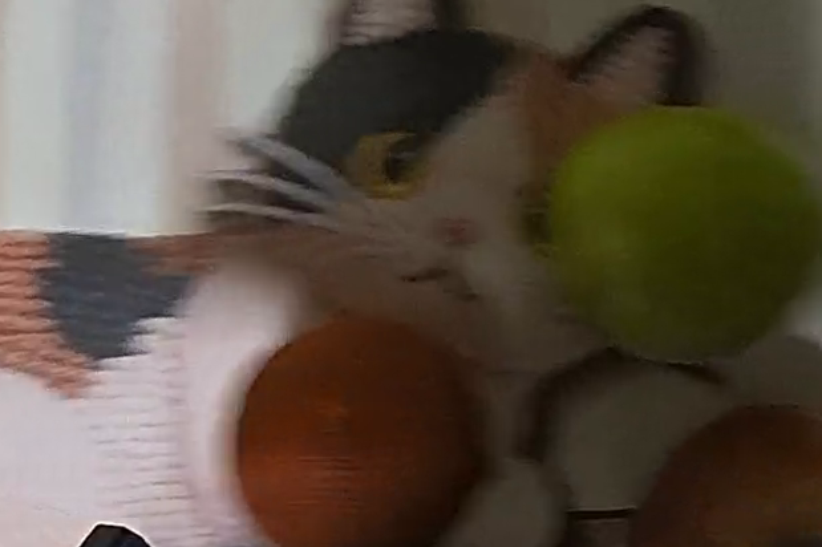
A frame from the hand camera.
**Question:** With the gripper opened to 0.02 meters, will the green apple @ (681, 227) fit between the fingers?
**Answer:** no

